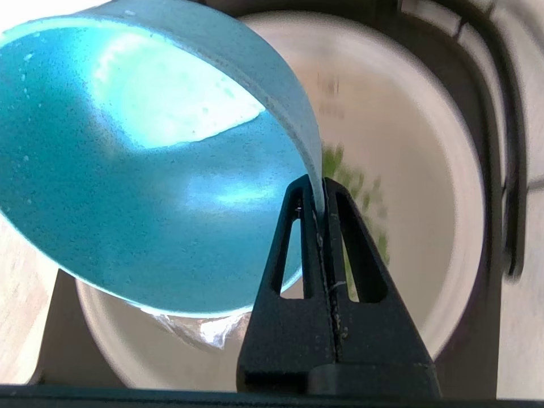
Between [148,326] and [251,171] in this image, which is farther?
[148,326]

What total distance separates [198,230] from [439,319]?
0.394 feet

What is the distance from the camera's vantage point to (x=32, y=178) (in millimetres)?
136

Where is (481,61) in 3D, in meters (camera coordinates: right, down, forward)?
(0.127, -0.087, 0.216)

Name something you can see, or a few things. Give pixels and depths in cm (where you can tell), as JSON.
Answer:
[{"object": "pot", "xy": [428, 170]}, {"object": "blue bowl", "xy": [106, 181], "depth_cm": 16.0}]

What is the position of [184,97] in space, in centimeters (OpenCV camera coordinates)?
(-3.6, -4.4, 15.2)

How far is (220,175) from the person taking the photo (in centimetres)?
17.1

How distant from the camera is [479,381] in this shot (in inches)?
6.42

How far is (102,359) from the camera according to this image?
0.697 feet

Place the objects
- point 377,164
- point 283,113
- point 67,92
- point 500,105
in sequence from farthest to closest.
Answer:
1. point 377,164
2. point 500,105
3. point 67,92
4. point 283,113

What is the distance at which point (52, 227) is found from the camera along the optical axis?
0.143 meters

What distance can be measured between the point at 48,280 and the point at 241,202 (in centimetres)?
35.3

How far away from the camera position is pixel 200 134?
0.538 feet

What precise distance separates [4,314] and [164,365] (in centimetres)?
31.3

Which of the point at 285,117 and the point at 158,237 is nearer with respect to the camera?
the point at 285,117

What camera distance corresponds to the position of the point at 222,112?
15.6 cm

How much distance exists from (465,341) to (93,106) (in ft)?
0.635

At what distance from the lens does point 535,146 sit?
0.331m
